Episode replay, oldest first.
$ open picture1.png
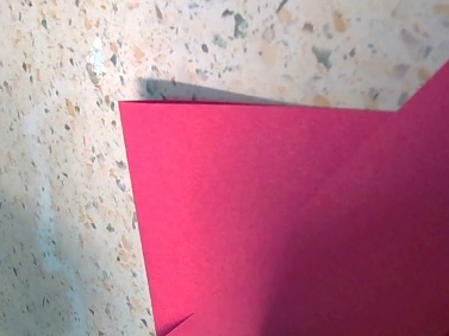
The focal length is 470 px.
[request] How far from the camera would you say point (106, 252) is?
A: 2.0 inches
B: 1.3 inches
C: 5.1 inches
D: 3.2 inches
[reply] C: 5.1 inches
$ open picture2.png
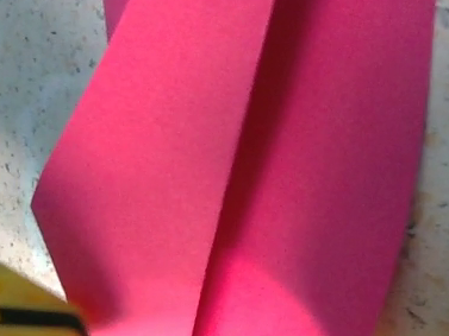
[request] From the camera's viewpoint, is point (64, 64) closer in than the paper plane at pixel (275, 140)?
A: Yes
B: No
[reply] B: No
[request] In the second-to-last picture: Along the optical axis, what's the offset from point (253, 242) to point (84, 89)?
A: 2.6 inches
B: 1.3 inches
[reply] B: 1.3 inches
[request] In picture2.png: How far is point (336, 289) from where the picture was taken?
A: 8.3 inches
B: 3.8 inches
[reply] B: 3.8 inches
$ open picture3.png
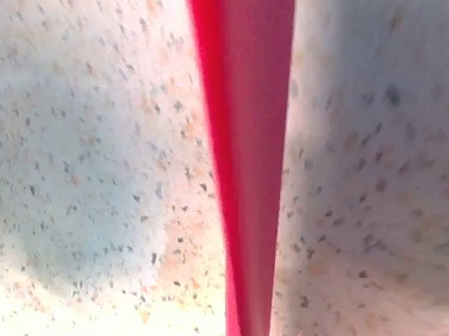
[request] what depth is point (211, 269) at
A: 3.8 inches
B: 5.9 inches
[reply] B: 5.9 inches
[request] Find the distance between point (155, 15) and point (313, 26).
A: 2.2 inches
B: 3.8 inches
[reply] A: 2.2 inches
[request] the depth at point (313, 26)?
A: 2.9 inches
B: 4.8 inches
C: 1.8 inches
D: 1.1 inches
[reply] B: 4.8 inches
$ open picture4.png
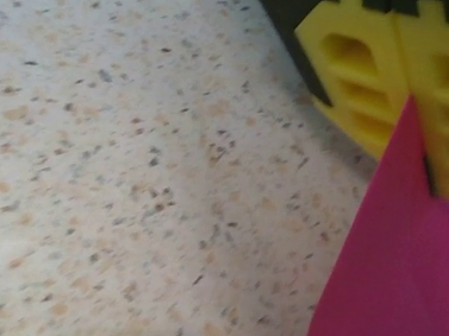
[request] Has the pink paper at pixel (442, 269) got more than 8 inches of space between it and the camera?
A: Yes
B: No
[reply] B: No
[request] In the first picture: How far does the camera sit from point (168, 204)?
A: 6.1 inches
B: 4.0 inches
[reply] B: 4.0 inches
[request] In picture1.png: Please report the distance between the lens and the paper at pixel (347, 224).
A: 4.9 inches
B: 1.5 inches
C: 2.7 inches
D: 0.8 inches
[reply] C: 2.7 inches
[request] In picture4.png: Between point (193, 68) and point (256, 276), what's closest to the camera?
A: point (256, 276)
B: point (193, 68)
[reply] A: point (256, 276)
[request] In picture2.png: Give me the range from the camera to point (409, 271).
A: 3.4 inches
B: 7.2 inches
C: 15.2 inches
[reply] A: 3.4 inches
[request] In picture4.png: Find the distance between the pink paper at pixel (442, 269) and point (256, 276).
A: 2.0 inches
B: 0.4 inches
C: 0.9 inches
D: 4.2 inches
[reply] A: 2.0 inches
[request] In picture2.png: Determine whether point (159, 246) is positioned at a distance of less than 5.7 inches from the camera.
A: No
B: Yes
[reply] B: Yes
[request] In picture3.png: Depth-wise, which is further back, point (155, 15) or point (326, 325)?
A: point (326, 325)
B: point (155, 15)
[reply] B: point (155, 15)
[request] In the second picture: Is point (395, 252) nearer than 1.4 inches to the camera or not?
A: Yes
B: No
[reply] B: No
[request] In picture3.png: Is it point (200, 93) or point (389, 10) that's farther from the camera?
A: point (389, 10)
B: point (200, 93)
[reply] B: point (200, 93)
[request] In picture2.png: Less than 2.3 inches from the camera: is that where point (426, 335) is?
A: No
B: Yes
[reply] A: No
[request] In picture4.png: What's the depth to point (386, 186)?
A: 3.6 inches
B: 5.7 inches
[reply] A: 3.6 inches
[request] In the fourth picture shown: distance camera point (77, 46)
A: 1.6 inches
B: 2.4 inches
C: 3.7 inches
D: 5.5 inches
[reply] D: 5.5 inches
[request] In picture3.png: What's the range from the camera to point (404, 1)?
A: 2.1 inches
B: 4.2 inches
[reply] B: 4.2 inches
